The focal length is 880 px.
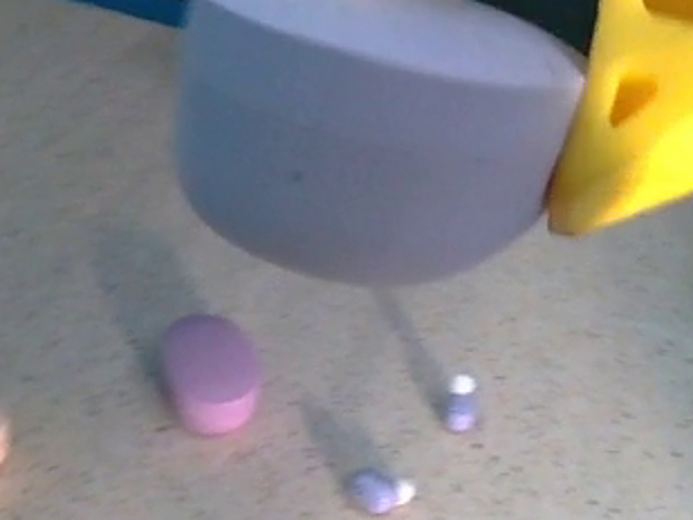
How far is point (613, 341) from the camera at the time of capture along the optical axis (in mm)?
475

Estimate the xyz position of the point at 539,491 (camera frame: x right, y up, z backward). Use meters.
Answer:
(0.087, -0.104, -0.383)

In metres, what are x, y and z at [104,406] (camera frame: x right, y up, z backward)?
(-0.109, -0.066, -0.390)

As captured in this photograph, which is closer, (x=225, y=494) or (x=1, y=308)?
(x=225, y=494)

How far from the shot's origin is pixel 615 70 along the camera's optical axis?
0.099m

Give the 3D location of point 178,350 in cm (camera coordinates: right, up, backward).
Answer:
(-7.4, -4.1, -38.7)

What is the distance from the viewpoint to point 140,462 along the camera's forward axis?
36.7 cm

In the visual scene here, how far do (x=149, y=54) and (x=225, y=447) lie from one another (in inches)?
15.35

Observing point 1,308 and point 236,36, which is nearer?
point 236,36

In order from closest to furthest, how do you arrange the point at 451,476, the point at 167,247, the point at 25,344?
the point at 451,476, the point at 25,344, the point at 167,247

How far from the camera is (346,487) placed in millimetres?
371

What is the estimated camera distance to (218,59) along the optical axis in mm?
83

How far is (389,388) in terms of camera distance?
0.423 m

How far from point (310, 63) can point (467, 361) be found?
38.1 cm

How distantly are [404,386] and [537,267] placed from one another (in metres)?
0.141

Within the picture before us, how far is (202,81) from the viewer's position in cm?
8.6

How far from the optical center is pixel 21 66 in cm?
63.4

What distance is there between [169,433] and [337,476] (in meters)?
0.076

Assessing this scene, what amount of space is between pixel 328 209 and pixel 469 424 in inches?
13.48

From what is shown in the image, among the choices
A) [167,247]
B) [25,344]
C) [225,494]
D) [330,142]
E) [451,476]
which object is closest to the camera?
[330,142]

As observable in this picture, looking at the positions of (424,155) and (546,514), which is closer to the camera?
(424,155)

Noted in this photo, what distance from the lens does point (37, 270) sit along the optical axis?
0.459 m
